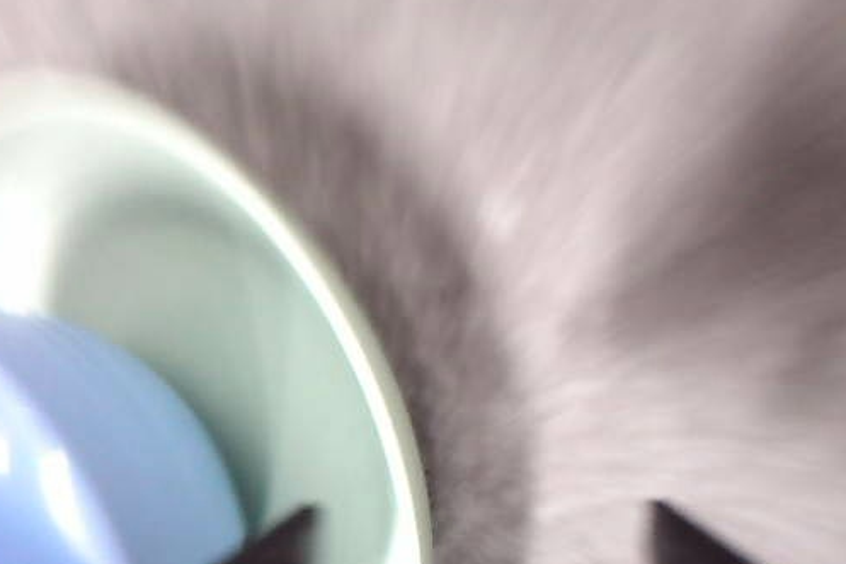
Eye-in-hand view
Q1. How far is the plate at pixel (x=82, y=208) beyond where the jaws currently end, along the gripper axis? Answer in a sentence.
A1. Along where the gripper points, the separation between its tips and the plate at pixel (x=82, y=208) is 0.114 m.

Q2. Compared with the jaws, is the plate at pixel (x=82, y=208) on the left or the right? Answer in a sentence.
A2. In this image, the plate at pixel (x=82, y=208) sits on the gripper's left.

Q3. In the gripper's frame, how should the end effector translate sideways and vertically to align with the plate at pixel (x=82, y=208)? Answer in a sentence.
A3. To line the gripper up with the plate at pixel (x=82, y=208) in its own frame, it should move 0.114 m to the left and 0.028 m up.

